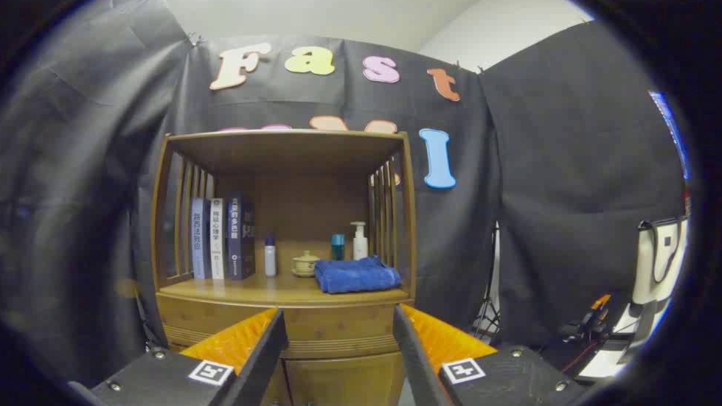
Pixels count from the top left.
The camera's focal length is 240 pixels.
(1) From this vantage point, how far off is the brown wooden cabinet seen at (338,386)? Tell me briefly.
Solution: Roughly 371 mm.
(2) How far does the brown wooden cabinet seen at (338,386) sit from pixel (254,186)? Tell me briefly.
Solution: Best guess: 736 mm.
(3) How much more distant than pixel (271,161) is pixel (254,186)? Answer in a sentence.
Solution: It's 119 mm deeper.
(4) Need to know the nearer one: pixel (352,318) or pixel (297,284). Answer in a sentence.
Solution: I'd say pixel (352,318).
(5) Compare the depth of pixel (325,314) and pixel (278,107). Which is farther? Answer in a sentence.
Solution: Pixel (278,107) lies farther out.
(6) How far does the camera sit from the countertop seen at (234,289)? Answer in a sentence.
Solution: It's 454 mm away.
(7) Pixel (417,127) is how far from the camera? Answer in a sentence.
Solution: The camera is 1044 mm from pixel (417,127).
